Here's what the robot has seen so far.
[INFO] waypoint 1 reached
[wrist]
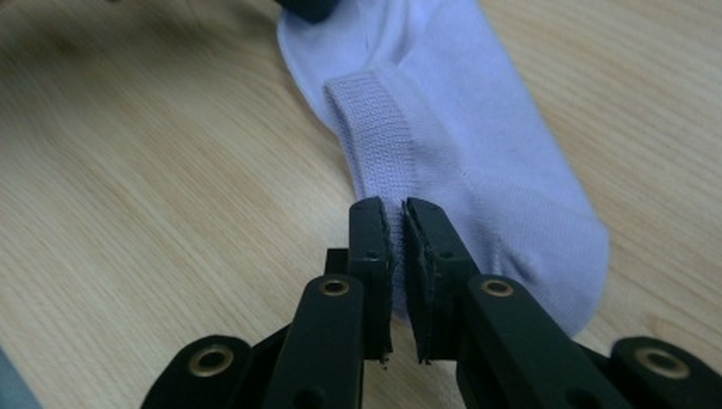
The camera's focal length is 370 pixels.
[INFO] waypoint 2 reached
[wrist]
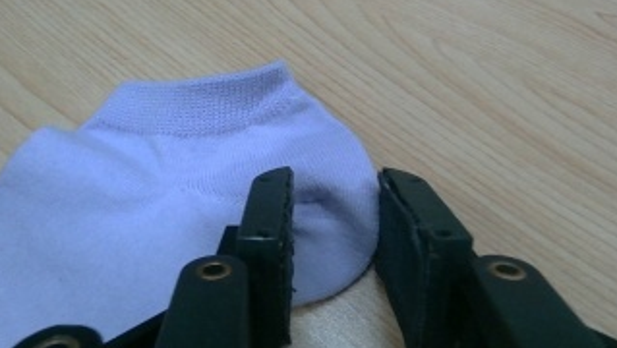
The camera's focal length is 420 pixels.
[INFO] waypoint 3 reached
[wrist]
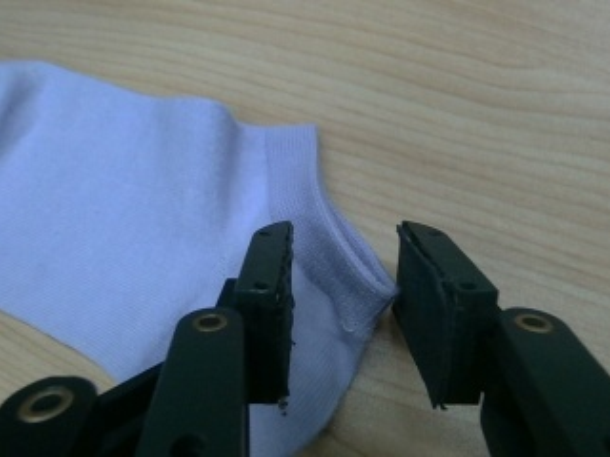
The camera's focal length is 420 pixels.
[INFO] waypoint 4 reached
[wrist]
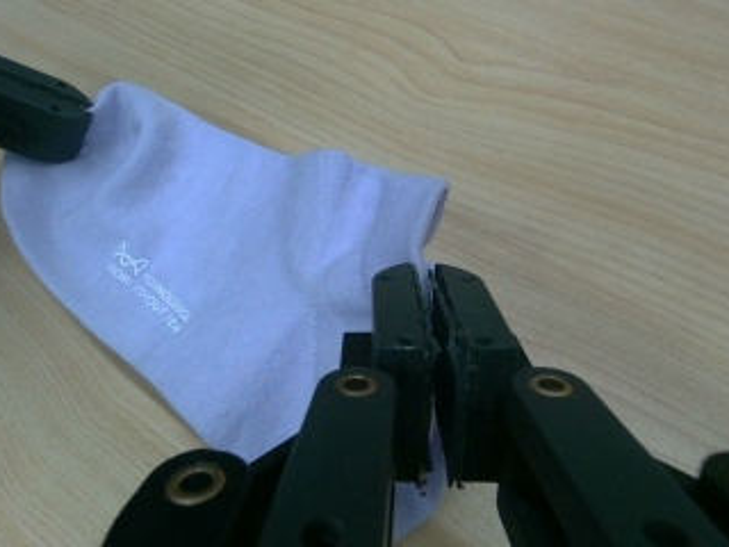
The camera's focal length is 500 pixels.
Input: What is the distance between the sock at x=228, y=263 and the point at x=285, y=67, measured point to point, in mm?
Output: Around 115 mm, point to point.
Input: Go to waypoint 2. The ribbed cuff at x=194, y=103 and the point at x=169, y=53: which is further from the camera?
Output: The farther one is the point at x=169, y=53.
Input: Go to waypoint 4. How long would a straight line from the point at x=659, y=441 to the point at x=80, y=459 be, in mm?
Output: Looks like 176 mm.
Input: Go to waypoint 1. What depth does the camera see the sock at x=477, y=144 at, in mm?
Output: About 100 mm.
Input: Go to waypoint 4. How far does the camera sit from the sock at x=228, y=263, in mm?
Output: That's 172 mm.
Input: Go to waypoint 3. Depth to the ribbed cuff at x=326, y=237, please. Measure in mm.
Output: Estimated at 95 mm.
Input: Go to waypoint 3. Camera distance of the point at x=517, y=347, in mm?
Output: I'd say 61 mm.
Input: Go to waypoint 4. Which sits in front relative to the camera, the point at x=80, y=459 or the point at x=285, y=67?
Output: That would be the point at x=80, y=459.
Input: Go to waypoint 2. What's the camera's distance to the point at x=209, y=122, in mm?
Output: 116 mm, roughly.
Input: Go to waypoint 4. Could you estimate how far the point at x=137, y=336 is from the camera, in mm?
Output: I'd estimate 171 mm.
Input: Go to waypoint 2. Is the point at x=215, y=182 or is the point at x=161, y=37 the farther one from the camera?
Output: The point at x=161, y=37.
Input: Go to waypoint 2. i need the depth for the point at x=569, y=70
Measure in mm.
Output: Looks like 140 mm.
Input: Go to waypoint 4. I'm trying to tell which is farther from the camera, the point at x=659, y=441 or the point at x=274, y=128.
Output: The point at x=274, y=128 is the more distant one.
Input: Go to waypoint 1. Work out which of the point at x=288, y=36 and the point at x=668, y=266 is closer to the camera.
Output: That's the point at x=668, y=266.
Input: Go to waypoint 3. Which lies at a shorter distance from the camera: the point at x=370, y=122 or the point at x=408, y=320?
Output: The point at x=408, y=320, I think.
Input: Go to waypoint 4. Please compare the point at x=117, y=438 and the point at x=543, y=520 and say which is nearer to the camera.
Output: Going with the point at x=543, y=520.
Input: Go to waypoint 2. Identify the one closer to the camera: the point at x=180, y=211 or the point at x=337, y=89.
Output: That would be the point at x=180, y=211.
